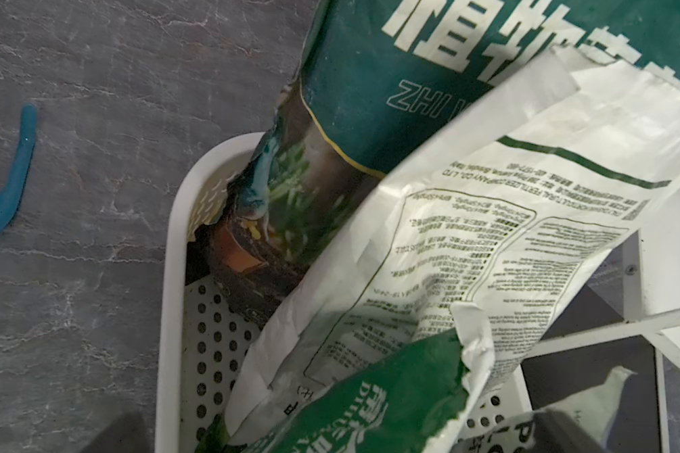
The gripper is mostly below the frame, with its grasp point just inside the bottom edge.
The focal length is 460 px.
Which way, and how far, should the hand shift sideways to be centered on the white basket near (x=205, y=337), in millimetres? left 87
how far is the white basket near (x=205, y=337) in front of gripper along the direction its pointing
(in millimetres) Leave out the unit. 166
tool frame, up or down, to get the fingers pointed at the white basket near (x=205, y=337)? down
